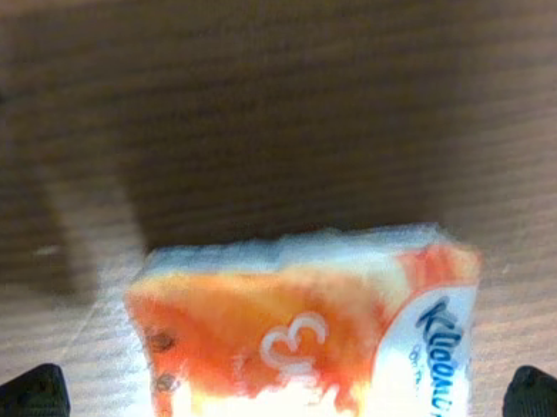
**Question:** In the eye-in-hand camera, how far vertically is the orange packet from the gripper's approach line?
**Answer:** Up: 0.017m.

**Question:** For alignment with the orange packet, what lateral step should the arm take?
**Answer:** Right: 0.005m.

